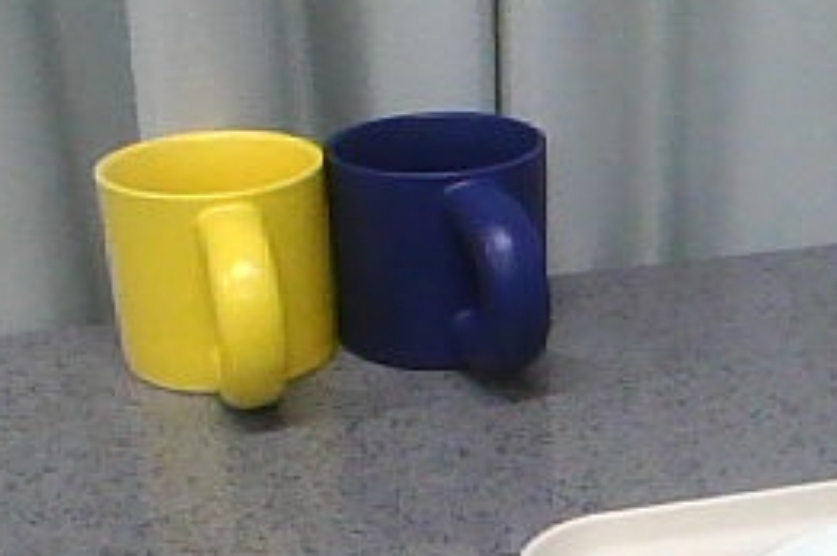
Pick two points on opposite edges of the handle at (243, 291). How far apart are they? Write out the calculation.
Physical size: about 7.3 cm
Endpoints: (233, 207), (258, 407)
Size in the image = sqrt((258 - 233)^2 + (407 - 207)^2) = 202 px
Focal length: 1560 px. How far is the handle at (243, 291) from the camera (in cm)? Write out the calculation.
Depth = focal length * physical size / size in the image = 1560 * 7.3 / 202 = 56.4 cm
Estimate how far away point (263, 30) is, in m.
0.649
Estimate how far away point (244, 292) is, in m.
0.554
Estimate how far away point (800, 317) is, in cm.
65.5
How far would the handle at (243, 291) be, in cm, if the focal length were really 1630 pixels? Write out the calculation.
Depth = focal length * physical size / size in the image = 1630 * 7.3 / 202 = 58.9 cm
